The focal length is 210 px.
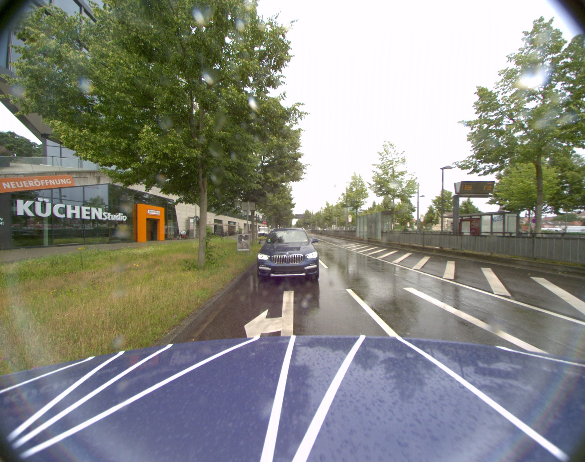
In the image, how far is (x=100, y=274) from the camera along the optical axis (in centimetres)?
642

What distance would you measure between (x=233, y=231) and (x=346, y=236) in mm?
30729

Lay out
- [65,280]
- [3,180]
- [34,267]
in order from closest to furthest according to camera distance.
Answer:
[65,280], [34,267], [3,180]

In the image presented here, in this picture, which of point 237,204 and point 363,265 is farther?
point 237,204

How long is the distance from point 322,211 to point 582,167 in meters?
42.3

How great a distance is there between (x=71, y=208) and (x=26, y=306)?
16205 mm

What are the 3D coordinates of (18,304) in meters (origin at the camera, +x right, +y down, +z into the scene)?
(-5.31, 1.37, 3.96)

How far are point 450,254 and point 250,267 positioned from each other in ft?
32.4

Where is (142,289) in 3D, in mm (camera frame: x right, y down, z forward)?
(-3527, 1310, 4778)

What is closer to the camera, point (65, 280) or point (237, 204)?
point (65, 280)

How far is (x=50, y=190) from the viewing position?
13.9m

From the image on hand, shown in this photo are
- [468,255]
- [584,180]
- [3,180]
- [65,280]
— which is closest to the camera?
[65,280]

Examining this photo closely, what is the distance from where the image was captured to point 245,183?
372 inches

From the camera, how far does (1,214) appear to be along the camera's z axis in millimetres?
11687

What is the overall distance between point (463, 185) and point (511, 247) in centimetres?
382

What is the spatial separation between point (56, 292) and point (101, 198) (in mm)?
78457

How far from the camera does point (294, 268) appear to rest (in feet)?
18.7

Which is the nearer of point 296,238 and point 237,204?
point 296,238

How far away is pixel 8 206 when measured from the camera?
11959mm

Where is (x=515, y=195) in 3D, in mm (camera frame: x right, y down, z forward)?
(19689, -3401, 18222)

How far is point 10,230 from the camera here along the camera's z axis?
12.0 m

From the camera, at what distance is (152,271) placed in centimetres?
706

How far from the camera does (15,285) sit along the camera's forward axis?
16.2 feet
